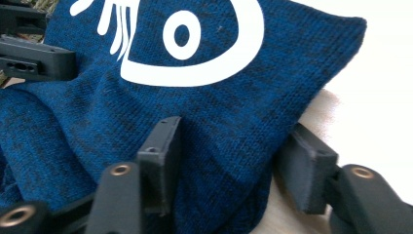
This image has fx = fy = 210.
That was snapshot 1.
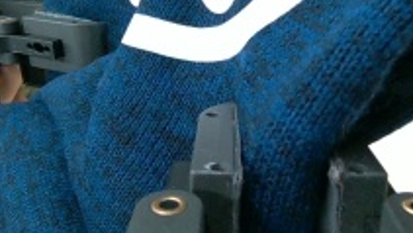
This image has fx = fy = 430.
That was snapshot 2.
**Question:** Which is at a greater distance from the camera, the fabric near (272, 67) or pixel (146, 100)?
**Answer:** pixel (146, 100)

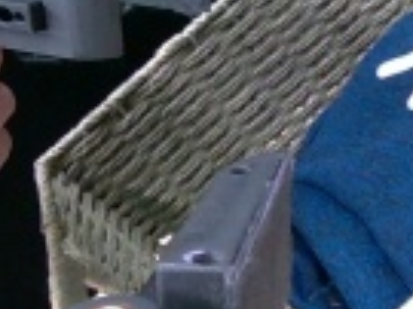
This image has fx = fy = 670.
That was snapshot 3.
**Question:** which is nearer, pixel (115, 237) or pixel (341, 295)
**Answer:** pixel (341, 295)

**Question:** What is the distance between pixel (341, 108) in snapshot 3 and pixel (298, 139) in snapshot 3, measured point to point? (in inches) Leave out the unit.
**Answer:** 2.8

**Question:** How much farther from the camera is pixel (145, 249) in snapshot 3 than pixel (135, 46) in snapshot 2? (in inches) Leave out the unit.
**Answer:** 11.5

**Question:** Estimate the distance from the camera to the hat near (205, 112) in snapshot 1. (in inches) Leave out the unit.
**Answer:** 3.8

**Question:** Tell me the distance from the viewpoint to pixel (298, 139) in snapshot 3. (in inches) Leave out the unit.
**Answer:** 17.0

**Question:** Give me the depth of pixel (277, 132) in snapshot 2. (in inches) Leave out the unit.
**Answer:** 3.1

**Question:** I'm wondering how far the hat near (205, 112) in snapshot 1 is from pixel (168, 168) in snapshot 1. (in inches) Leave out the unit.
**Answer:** 1.3

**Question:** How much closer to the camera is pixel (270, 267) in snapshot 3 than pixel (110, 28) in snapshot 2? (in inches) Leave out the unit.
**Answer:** 4.2

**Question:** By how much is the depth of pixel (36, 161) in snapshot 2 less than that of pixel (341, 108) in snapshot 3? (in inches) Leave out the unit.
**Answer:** 7.7

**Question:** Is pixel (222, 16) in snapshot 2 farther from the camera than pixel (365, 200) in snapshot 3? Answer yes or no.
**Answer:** No

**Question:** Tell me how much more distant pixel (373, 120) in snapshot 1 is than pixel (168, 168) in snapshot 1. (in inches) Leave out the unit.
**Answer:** 1.2

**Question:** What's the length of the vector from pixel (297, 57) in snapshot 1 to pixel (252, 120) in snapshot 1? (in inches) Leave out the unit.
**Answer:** 1.1

